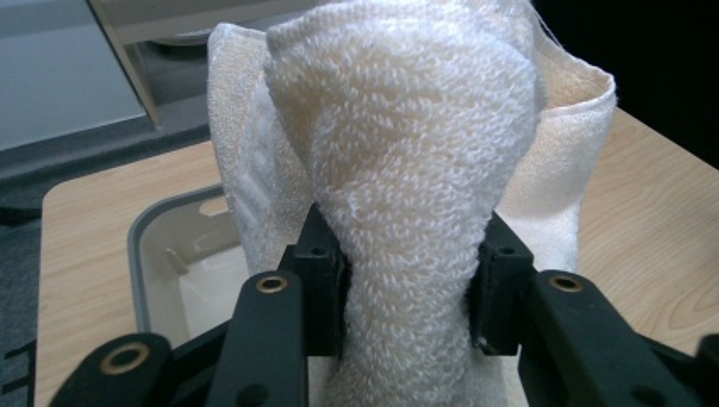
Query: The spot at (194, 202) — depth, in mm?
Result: It's roughly 336 millimetres from the lens.
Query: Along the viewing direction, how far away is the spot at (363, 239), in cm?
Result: 7.9 centimetres, roughly.
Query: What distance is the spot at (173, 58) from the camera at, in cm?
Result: About 172.5 centimetres from the camera.
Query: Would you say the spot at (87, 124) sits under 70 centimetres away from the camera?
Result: Nope.
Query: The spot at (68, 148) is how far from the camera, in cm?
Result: Somewhere near 132.1 centimetres.
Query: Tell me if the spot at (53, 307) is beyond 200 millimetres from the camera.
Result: Yep.
